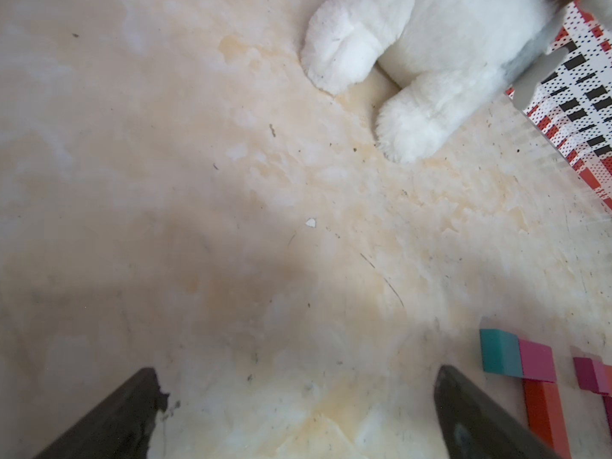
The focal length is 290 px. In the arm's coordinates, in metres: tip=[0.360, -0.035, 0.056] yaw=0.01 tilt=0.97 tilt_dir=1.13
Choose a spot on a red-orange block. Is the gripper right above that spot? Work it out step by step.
Red-orange block: pixel (546, 413)
Spot straight below the gripper: (241, 369)
Error right in the image: about 0.258 m
Error up in the image: about -0.043 m
Image right, in the arm's axes = (cos(yaw), sin(yaw)) = (cos(0.01), sin(0.01)) = (1.000, 0.010)
Image up, in the arm's axes = (-sin(yaw), cos(yaw)) = (-0.010, 1.000)
Move = error right * image right + error up * image up = 0.258 * (1.000, 0.010) + (-0.043) * (-0.010, 1.000) = (0.258, -0.040) m
Goal = tip + move = (0.360, -0.035) + (0.258, -0.040) = (0.618, -0.075) m
Distance to move = sqrt(0.258^2 + (-0.040)^2) = 0.261 m
Lined up (within 0.02 m)? 0.261 >= 0.02, so no
